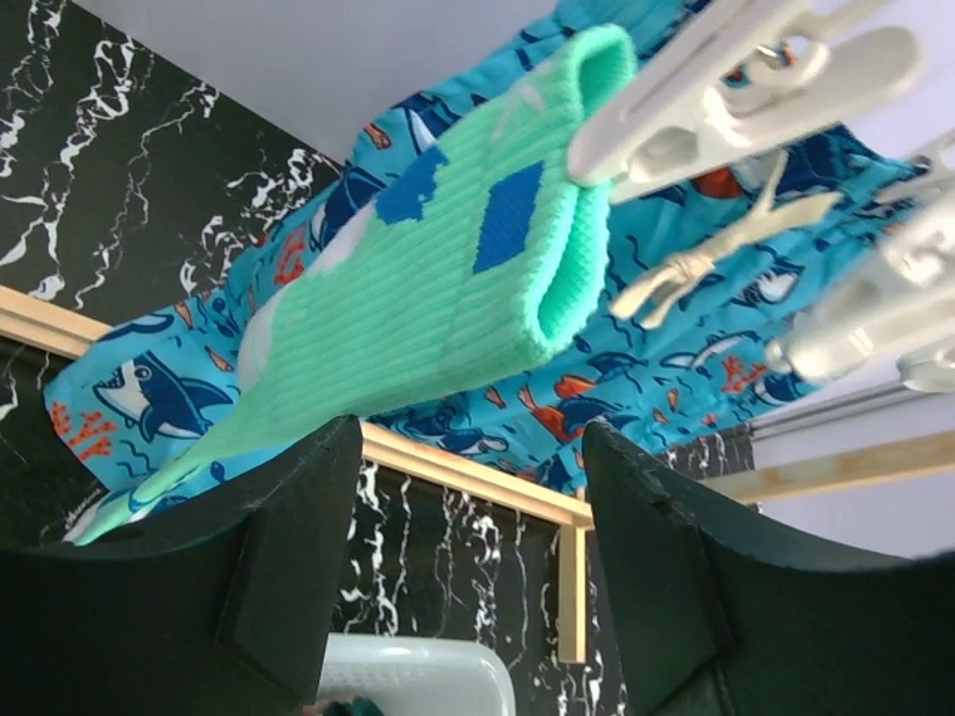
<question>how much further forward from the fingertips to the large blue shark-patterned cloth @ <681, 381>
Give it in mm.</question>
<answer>174 millimeters in the pointing direction.</answer>
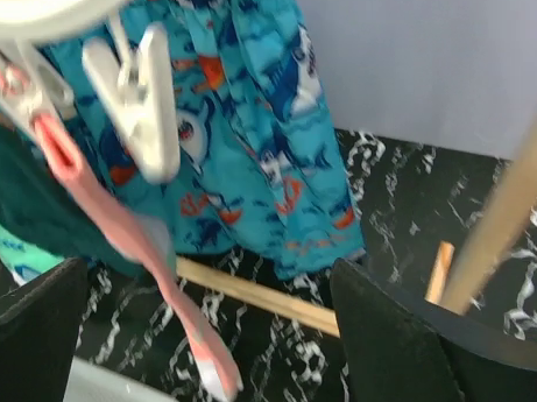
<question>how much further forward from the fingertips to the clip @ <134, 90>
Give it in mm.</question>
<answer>72 millimeters in the pointing direction.</answer>
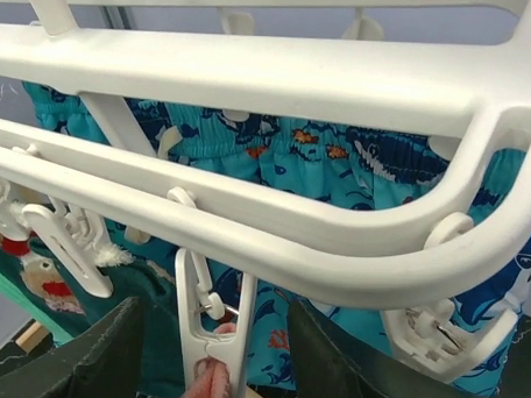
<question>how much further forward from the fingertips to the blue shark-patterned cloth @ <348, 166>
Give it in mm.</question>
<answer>112 millimeters in the pointing direction.</answer>
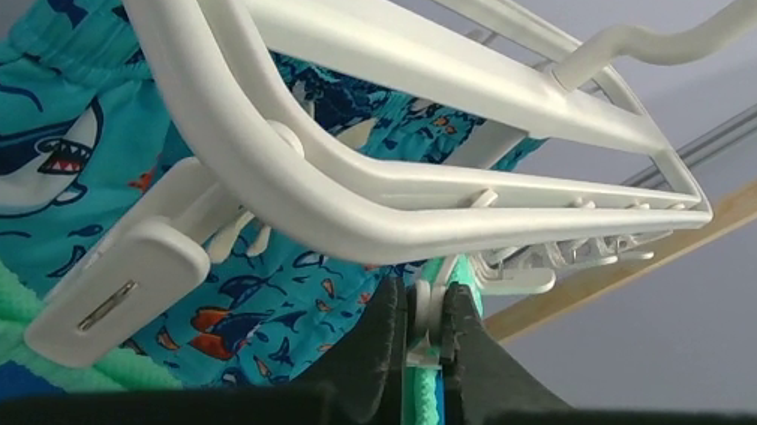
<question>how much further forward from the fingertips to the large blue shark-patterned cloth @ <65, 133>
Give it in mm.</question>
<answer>69 millimeters in the pointing direction.</answer>
